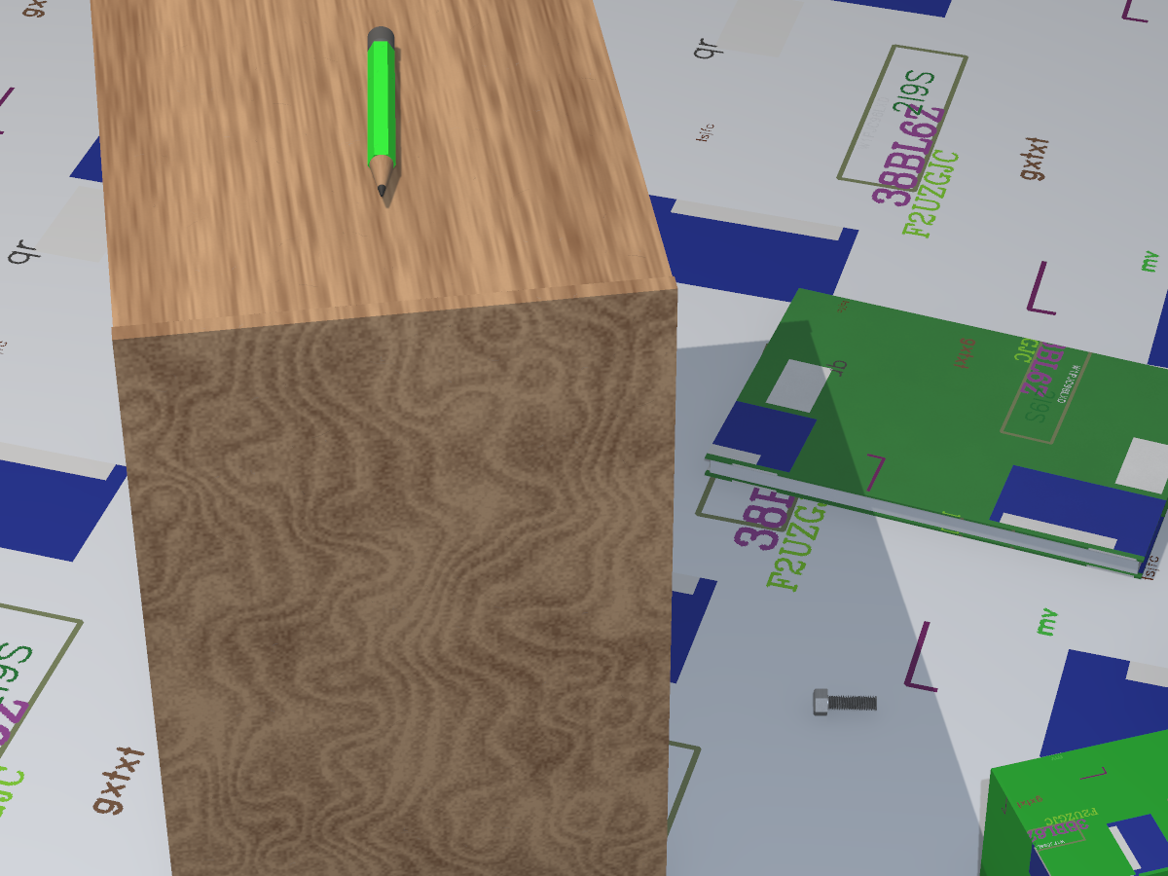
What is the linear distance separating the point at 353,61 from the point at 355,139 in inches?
1.90

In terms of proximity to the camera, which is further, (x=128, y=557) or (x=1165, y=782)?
(x=128, y=557)

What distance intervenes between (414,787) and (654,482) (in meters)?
0.15

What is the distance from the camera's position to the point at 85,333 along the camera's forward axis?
1.50m

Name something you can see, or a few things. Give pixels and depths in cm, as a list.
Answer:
- pencil (381,106): 113.4 cm

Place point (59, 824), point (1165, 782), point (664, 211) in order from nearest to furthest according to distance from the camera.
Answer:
point (1165, 782) < point (59, 824) < point (664, 211)

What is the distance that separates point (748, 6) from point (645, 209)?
2.061 ft

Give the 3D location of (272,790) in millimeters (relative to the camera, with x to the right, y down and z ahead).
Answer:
(-109, 123, 1179)

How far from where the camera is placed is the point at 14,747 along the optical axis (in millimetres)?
1295

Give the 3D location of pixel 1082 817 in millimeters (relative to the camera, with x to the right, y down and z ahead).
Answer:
(172, 130, 1164)

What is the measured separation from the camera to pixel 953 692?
4.324 ft

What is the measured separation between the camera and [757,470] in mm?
1409

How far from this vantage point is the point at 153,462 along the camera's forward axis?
42.53 inches

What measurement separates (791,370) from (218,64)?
0.38 metres

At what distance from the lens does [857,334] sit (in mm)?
1481

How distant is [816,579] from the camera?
1370 mm

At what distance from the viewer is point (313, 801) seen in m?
1.19

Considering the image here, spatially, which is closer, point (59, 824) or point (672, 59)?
point (59, 824)
